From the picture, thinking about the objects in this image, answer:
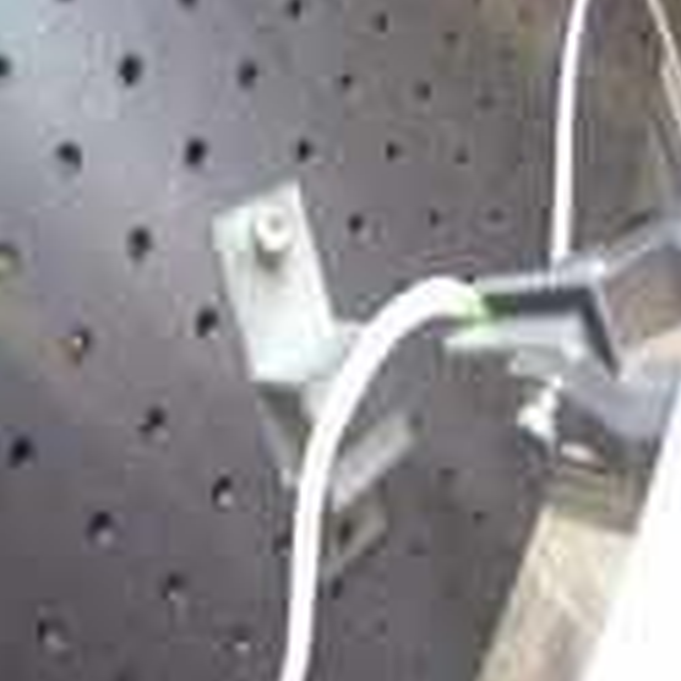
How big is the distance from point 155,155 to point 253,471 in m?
0.071

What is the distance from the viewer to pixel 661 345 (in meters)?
0.881

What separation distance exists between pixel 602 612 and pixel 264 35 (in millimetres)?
503

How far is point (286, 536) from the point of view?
171 millimetres

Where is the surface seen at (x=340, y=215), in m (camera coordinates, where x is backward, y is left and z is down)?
(-0.175, 0.000, -0.029)

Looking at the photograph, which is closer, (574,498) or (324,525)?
(324,525)

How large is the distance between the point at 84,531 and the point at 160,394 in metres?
0.033

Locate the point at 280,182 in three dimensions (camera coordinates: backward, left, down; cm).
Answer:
(-16.3, 1.7, -3.4)

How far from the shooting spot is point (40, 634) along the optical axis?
12.6 cm

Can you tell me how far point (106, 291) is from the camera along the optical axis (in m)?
0.134

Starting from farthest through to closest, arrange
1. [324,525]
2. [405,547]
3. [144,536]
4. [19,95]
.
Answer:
[405,547] > [324,525] > [144,536] > [19,95]

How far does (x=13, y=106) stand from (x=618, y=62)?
29.9cm

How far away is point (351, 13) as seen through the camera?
0.579 feet

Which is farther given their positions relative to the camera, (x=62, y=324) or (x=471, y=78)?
(x=471, y=78)

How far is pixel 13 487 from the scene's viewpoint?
12.1 centimetres

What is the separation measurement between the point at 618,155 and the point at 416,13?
0.153 m

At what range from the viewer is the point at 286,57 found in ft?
0.534

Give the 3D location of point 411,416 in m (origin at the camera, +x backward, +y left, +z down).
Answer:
(-0.196, -0.024, 0.020)

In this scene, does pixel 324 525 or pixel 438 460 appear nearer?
pixel 324 525

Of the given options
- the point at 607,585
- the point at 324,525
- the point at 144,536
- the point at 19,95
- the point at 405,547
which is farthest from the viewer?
the point at 607,585

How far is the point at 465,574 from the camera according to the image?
21.3 centimetres

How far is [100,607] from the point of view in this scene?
13.3cm

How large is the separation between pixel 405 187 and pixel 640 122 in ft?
0.656
